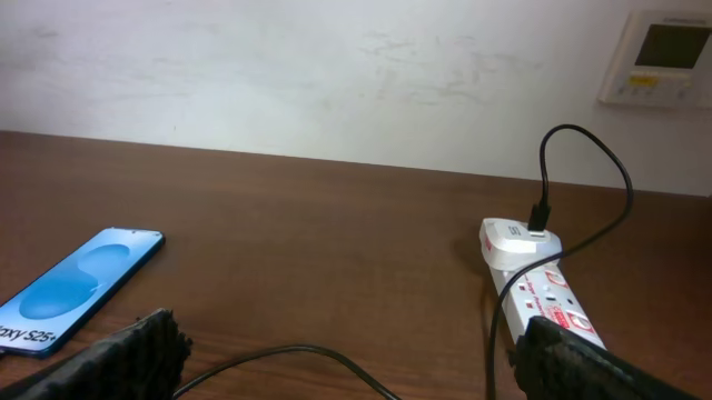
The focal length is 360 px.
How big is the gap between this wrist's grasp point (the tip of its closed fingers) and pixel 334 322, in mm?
235

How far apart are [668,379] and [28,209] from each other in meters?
0.685

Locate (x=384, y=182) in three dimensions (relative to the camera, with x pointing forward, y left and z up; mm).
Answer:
(573, -50, 25)

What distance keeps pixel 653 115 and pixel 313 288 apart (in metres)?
0.586

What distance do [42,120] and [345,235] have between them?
619 mm

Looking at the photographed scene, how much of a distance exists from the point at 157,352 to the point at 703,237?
0.660 meters

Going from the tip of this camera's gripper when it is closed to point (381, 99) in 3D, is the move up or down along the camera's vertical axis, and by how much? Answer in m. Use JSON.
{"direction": "up", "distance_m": 0.195}

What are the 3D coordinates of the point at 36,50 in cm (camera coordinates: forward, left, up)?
(59.0, 52.2, 24.5)

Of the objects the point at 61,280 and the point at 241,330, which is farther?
the point at 61,280

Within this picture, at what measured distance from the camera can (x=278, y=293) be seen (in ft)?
1.130

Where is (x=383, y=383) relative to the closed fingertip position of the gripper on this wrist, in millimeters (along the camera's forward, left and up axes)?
(174, -23, -104)

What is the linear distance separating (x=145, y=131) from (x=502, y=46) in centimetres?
61.1

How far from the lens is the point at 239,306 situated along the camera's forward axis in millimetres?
327

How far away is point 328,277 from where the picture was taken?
37.0 cm

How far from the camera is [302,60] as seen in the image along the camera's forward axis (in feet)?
1.851

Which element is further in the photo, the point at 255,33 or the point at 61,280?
the point at 255,33

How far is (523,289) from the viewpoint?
33.2cm

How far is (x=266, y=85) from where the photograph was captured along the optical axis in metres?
0.586

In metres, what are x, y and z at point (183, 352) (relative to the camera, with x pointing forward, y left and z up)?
(0.096, 0.046, -0.041)

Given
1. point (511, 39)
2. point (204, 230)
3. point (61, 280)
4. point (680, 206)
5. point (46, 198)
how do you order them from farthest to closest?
point (680, 206), point (511, 39), point (46, 198), point (204, 230), point (61, 280)

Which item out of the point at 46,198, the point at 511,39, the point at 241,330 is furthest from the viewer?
the point at 511,39

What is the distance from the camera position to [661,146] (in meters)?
0.574

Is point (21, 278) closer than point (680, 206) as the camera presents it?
Yes

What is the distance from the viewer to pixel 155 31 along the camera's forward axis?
0.562 metres

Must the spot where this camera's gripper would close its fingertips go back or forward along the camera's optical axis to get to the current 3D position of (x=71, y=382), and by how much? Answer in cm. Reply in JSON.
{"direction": "back", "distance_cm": 3.5}

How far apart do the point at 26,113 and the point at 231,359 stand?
67.4cm

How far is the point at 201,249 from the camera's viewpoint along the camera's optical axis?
39.6cm
